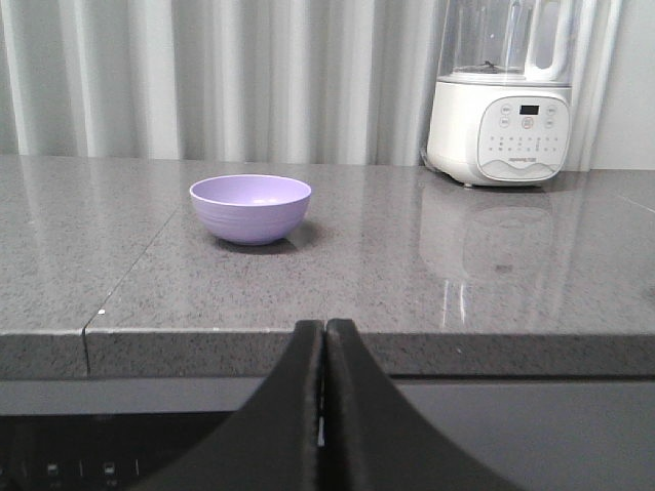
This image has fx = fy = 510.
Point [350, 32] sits 37.1 inches from the camera.
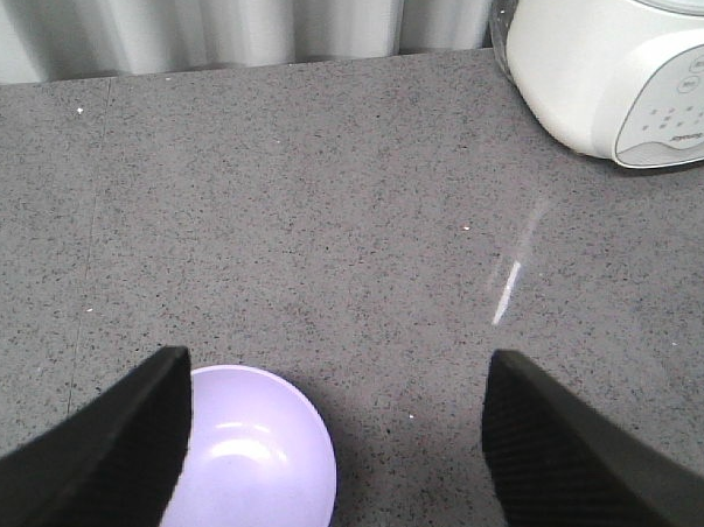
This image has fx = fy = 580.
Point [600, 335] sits 17.8 inches from the camera.
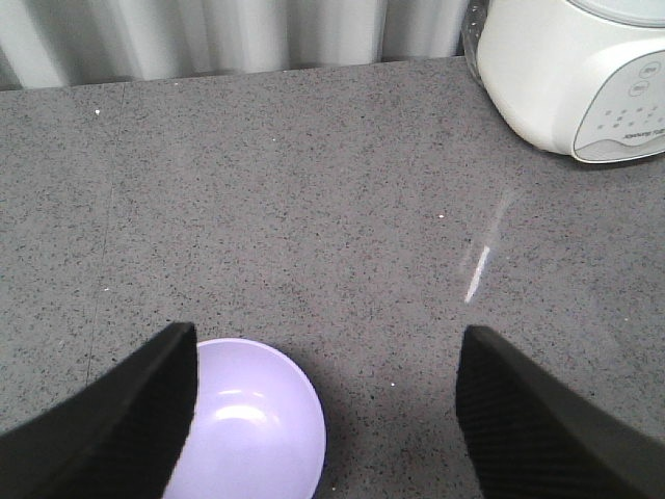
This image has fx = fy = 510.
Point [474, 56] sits 24.2 inches from the camera.
